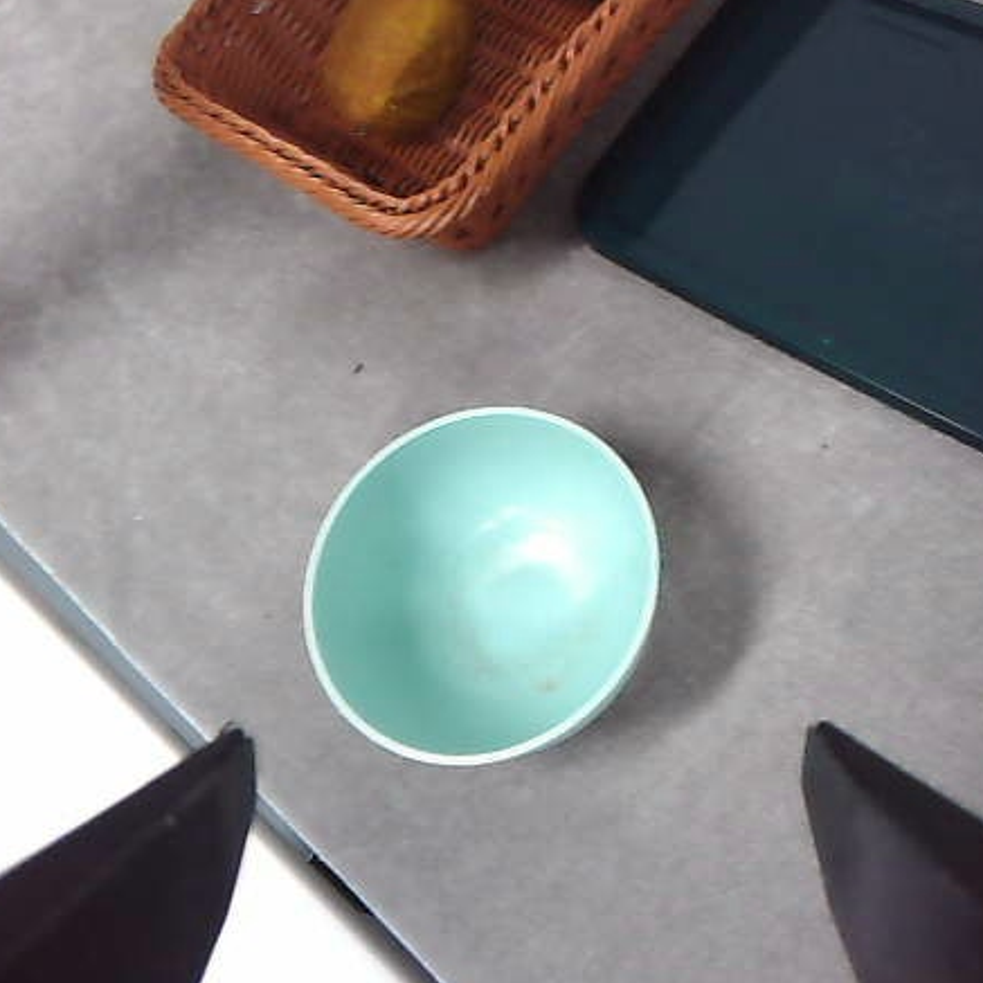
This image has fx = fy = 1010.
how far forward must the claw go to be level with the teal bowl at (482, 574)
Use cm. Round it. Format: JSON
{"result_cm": 25}
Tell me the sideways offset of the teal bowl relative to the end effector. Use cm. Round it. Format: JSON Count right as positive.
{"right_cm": -2}
